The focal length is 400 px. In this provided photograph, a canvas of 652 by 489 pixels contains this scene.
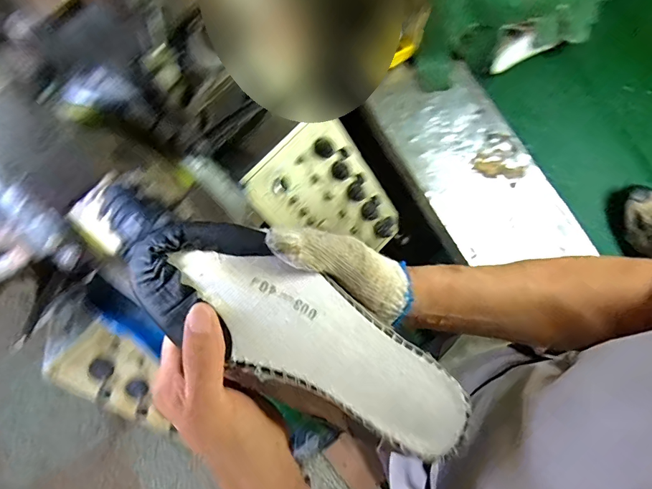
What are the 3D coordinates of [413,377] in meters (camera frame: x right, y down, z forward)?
(0.064, 0.097, 0.295)

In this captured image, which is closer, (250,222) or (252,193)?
(250,222)

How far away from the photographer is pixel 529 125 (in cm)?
89.7

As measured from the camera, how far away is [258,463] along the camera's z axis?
0.260 m

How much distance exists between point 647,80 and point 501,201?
0.462m

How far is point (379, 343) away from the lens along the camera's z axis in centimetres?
29.4

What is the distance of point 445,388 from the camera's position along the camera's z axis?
11.72 inches

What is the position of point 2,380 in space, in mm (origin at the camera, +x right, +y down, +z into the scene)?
(-1113, 468, 1389)

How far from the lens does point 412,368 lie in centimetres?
29.6

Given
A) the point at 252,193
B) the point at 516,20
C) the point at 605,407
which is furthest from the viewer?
the point at 516,20

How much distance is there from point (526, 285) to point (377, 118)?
0.596 meters

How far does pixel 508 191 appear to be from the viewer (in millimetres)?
827

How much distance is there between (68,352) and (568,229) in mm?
933

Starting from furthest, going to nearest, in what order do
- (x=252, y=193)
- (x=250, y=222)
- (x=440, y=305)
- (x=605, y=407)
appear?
(x=252, y=193) > (x=250, y=222) > (x=440, y=305) > (x=605, y=407)

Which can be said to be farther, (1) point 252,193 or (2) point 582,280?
(1) point 252,193

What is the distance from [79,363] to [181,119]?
0.488m

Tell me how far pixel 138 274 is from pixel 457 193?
2.272 ft

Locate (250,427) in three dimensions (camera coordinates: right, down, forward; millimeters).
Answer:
(-48, 117, 259)

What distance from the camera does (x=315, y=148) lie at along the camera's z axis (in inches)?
29.81

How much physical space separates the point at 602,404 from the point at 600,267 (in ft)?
0.458

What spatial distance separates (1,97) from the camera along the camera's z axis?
226mm

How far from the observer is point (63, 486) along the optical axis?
4.609ft

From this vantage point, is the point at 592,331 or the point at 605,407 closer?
the point at 605,407
